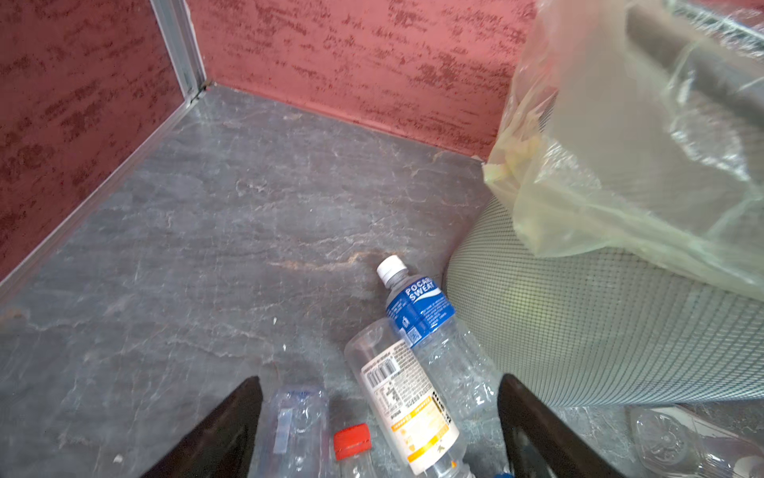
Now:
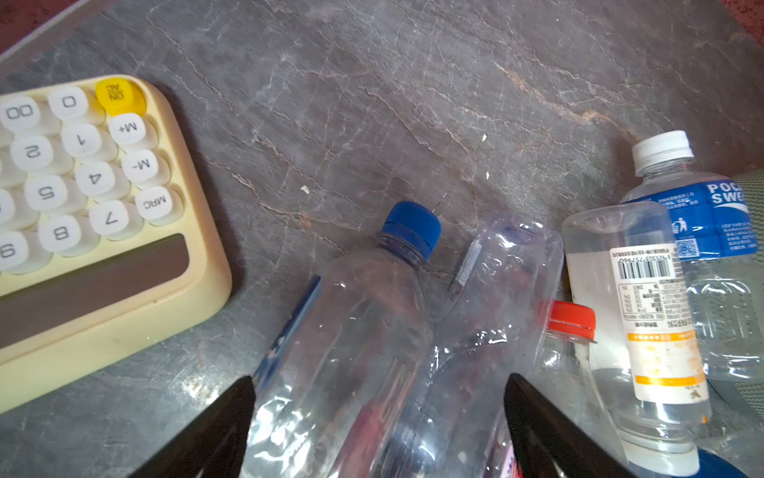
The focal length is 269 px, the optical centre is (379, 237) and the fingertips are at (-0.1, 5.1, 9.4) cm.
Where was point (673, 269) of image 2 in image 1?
[397, 363]
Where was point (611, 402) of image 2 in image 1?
out of view
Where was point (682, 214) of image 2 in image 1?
[403, 314]
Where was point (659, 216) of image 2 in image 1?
[387, 325]
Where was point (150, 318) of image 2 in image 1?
out of view
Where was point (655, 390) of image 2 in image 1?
[420, 460]
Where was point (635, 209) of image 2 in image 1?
[376, 326]
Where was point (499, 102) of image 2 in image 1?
[281, 288]
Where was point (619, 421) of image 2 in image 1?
out of view
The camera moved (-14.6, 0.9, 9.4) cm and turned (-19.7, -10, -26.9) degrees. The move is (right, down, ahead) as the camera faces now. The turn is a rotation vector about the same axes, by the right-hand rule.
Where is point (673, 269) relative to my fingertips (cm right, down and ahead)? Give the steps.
In image 1: (397, 363)
Lens distortion: small
Corrected for the turn = (397, 363) rotated by (19.7, 10, 26.9) degrees = (406, 271)
Parallax in x = 406 - 673 = -267 px
Pixels from centre = 406 - 379 = 27 px
Depth = (focal length * move right - pixels from centre * move ahead) / parallax = (269 * (-14.6) - 27 * 9.4) / (-267) = (-3927.4 - 253.8) / (-267) = -4181.2 / (-267) = 15.7 cm
Right of the camera: about 17.3 cm
Down from the camera: about 1.7 cm
Offset = (right, down, depth) - fingertips = (17.3, 1.7, 15.7) - (-0.1, 5.1, 9.4) = (17.4, -3.4, 6.3) cm
Between the fingers? no
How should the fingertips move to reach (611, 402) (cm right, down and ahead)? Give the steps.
In image 1: out of view, so can't triangulate
Depth by eye: about 17.1 cm
Right of the camera: about 14.8 cm
Down from the camera: about 9.9 cm
Offset = (right, down, depth) - fingertips = (14.8, 9.9, 17.1) - (-0.1, 5.1, 9.4) = (14.9, 4.8, 7.7) cm
Between the fingers? no
